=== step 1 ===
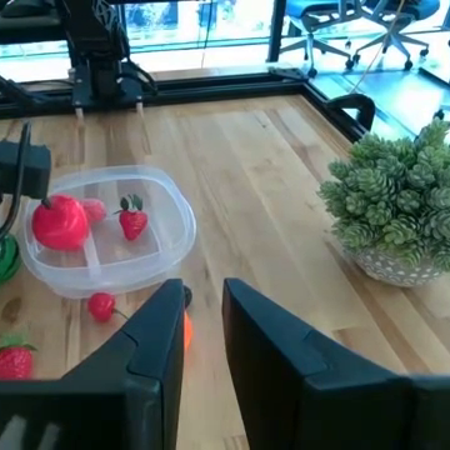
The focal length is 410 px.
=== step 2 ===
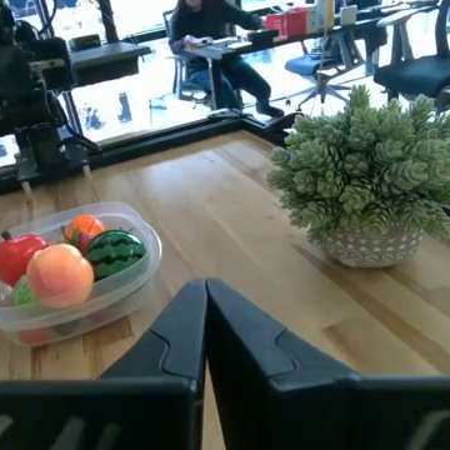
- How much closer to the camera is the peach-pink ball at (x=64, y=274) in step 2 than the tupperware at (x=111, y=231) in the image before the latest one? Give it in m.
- 0.140 m
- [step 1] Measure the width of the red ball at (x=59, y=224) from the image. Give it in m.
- 0.057 m
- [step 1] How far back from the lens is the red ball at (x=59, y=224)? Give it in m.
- 0.412 m
